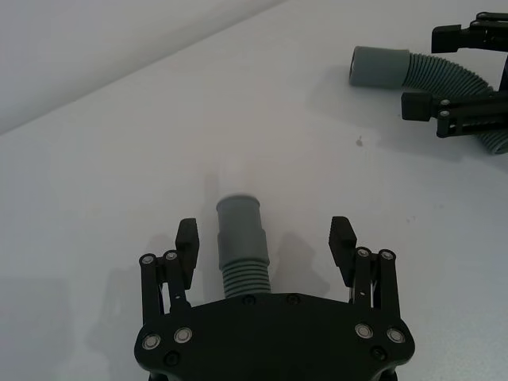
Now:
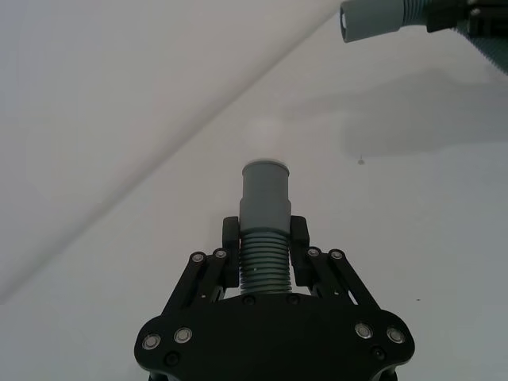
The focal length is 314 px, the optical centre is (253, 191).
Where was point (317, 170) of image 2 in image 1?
[315, 138]
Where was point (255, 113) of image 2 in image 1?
[258, 50]
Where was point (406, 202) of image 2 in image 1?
[400, 200]
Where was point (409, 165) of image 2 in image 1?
[411, 162]
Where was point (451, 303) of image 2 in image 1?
[422, 317]
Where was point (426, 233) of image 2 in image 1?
[413, 239]
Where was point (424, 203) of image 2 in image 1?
[417, 206]
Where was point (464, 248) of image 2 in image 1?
[446, 264]
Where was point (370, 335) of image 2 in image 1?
on the gripper
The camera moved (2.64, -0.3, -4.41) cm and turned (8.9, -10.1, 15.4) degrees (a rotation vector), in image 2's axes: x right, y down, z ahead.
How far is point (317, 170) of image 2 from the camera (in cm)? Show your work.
Match in image 1: (315, 138)
Lens distortion: small
With the camera's turn undone = (315, 138) rotated by (-8.9, 10.1, -15.4) degrees = (362, 163)
Parallax in x = 362 − 317 = 45 px
Pixels from centre = 362 − 253 = 109 px
Depth = (focal length × move right − pixels from centre × move ahead) / parallax = (314 × 2.64 − 109 × (-4.41)) / 45 = (828.96 − (-480.69)) / 45 = 1309.65 / 45 = 29.1 cm
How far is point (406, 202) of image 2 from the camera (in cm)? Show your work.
Match in image 1: (400, 200)
Lens distortion: small
With the camera's turn undone = (400, 200) rotated by (-8.9, 10.1, -15.4) degrees = (479, 200)
Parallax in x = 479 − 406 = 73 px
Pixels from centre = 479 − 253 = 226 px
Depth = (focal length × move right − pixels from centre × move ahead) / parallax = (314 × 2.64 − 226 × (-4.41)) / 73 = (828.96 − (-996.66)) / 73 = 1825.62 / 73 = 25.0 cm
